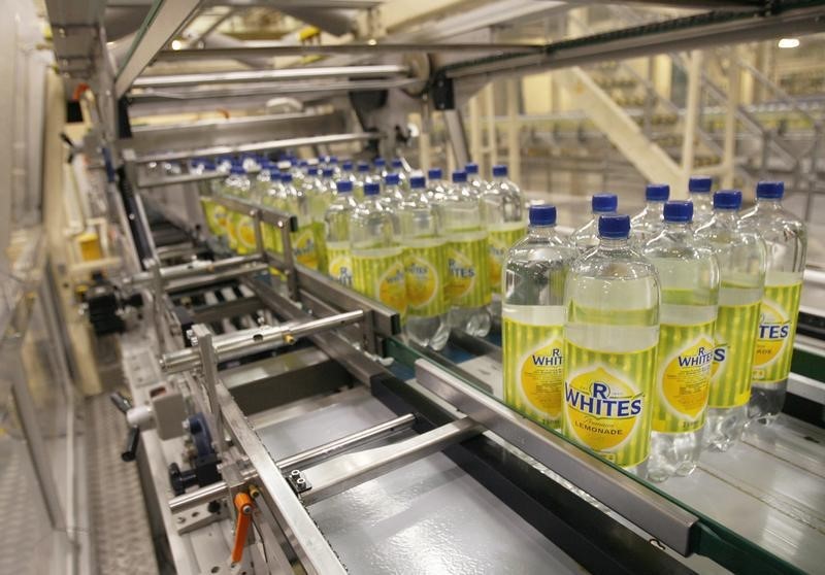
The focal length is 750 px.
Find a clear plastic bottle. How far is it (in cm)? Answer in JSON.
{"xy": [681, 342], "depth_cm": 98.1}
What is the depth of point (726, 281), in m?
1.073
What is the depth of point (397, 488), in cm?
120.4
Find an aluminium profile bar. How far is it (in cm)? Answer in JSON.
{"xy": [566, 461], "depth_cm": 92.7}
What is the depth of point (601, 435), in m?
0.948
